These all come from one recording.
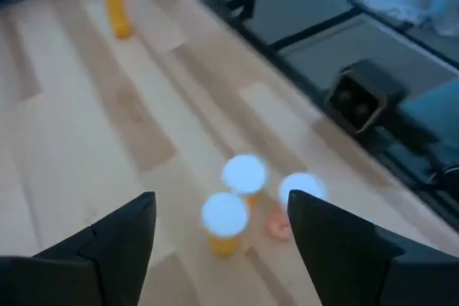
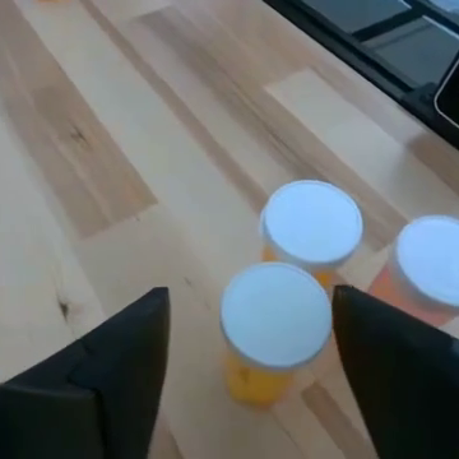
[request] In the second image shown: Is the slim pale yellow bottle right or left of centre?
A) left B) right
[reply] B
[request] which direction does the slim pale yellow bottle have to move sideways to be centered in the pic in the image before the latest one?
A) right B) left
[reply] A
